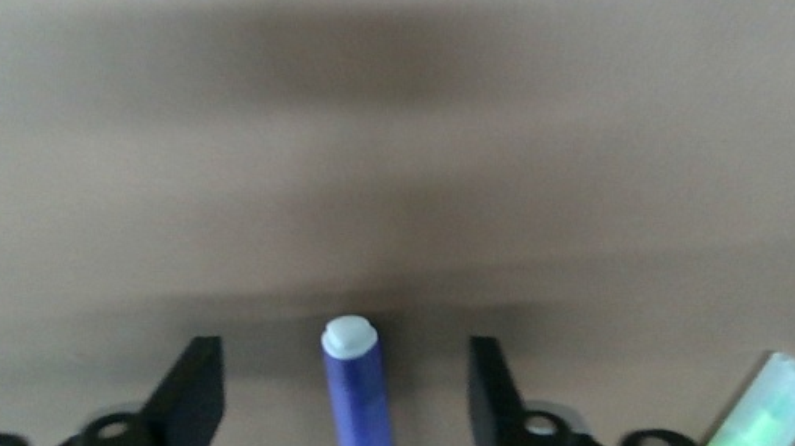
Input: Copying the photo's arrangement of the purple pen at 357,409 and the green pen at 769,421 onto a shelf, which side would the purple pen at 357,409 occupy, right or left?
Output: Left.
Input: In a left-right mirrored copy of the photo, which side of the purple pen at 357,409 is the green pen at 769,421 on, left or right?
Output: Left.
